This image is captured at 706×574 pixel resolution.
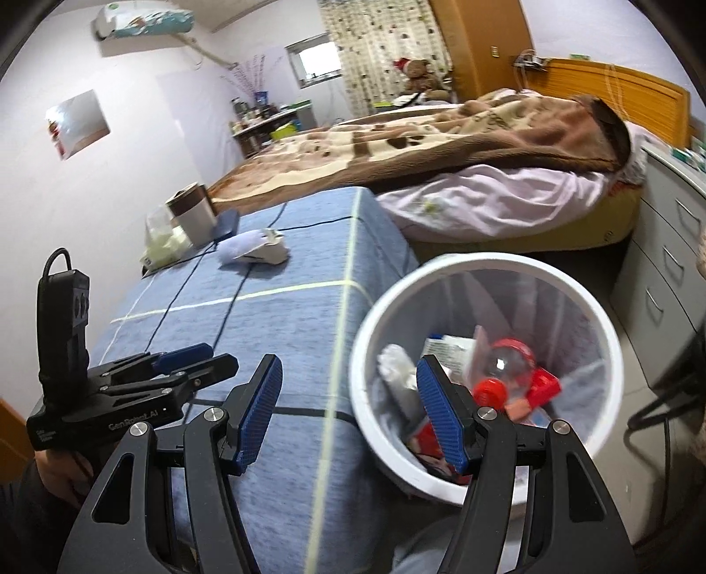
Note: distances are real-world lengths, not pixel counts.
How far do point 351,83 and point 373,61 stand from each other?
0.315 metres

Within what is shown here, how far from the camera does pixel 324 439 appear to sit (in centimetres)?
18.3

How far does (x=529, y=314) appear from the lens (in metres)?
0.257

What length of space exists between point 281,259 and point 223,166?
222.2cm

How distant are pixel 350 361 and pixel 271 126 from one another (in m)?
2.684

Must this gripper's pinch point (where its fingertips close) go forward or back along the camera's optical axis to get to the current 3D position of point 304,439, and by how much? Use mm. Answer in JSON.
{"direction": "forward", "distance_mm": 58}

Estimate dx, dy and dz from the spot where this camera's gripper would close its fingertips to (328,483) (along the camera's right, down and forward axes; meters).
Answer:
(-0.013, 0.097, 0.028)

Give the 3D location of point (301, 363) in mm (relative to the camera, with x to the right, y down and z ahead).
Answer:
(-41, 64, 244)

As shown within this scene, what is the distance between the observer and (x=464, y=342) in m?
0.246

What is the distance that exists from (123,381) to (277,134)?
8.232ft

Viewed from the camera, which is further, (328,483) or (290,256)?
(290,256)

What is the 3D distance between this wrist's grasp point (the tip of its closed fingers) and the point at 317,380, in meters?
0.105

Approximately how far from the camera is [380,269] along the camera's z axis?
401 millimetres

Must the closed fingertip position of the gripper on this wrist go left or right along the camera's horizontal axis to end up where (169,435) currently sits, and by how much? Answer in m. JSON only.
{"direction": "left", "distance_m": 0.058}

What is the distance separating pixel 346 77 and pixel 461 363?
2.724 m

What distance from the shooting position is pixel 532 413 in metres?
0.202

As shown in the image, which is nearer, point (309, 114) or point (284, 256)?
point (284, 256)

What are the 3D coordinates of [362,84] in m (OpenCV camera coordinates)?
(0.153, -1.955, 1.992)

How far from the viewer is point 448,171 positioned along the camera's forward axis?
0.561m

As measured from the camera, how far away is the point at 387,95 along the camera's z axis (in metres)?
2.061

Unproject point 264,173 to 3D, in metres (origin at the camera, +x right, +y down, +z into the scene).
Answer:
(-0.345, -0.507, 1.036)

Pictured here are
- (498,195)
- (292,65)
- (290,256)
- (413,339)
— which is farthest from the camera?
(292,65)

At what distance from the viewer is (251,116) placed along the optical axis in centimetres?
215.8

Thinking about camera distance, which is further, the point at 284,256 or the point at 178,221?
the point at 178,221

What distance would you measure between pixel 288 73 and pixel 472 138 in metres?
2.511

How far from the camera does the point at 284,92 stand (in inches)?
85.28

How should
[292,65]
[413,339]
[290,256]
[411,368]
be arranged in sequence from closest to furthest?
[411,368] → [413,339] → [290,256] → [292,65]
